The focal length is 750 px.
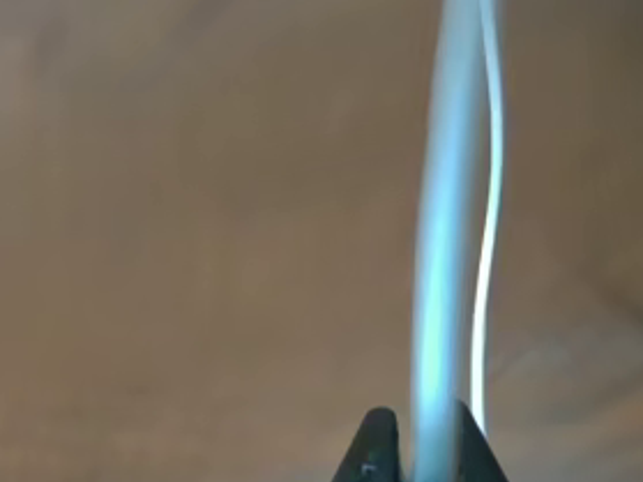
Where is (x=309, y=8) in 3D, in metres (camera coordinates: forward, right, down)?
(0.389, -0.005, -0.122)

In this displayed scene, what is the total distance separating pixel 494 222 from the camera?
0.33 metres

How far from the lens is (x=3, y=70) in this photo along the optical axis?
0.47 meters

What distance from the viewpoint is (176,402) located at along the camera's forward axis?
375 mm

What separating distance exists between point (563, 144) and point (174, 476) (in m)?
0.24

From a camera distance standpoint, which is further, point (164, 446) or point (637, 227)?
point (164, 446)

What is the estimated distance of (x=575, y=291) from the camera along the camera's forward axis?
30.9 cm

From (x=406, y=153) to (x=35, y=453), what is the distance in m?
0.24

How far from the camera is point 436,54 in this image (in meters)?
0.35

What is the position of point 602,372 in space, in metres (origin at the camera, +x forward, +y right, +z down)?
(0.298, 0.115, 0.054)

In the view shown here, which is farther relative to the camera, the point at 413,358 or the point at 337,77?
the point at 337,77

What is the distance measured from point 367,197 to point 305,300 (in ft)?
0.19

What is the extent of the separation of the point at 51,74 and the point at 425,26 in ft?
0.74

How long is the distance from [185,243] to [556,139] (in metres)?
0.19

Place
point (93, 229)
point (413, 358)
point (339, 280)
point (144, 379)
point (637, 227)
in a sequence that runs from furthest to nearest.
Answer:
point (93, 229) → point (144, 379) → point (339, 280) → point (413, 358) → point (637, 227)

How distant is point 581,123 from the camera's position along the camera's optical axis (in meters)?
0.32

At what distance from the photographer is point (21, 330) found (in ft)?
1.38

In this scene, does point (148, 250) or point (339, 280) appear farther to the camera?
point (148, 250)

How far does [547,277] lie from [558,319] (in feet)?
0.06

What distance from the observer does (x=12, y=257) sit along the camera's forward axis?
43.4cm

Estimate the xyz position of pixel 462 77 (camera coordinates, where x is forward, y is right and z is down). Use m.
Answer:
(0.348, 0.067, -0.078)

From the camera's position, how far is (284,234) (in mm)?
369

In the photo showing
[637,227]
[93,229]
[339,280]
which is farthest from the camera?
[93,229]
